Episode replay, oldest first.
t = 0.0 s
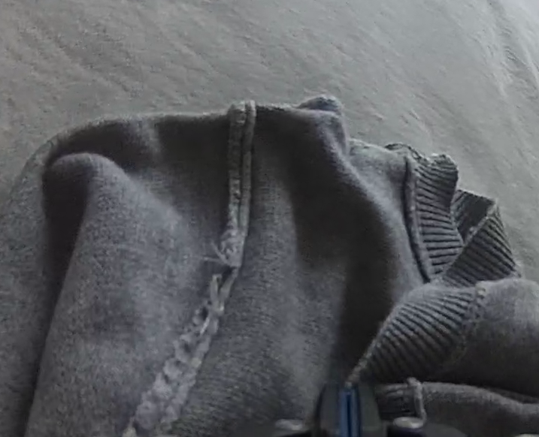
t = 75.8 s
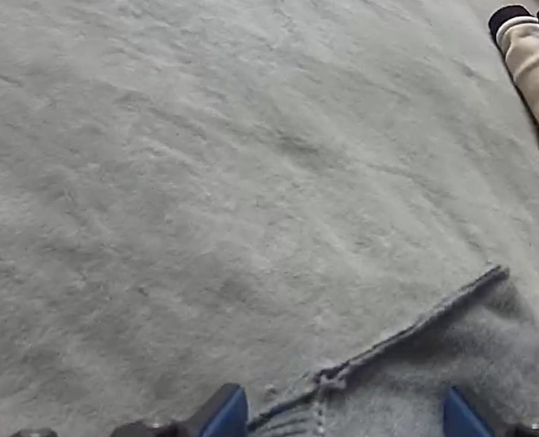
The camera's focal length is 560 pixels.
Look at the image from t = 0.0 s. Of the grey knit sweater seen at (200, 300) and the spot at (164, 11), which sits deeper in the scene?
the spot at (164, 11)
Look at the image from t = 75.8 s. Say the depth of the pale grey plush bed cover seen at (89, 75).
7 inches
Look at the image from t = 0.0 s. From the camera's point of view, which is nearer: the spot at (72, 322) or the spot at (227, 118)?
the spot at (72, 322)
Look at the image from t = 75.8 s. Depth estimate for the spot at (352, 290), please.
8 inches
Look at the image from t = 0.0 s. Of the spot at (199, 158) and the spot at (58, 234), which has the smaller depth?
the spot at (58, 234)
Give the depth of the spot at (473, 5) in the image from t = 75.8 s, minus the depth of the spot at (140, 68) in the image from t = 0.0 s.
11 inches
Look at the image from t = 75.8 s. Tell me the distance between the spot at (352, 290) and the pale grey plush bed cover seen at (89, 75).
5 inches
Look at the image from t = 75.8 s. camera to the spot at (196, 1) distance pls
9 inches
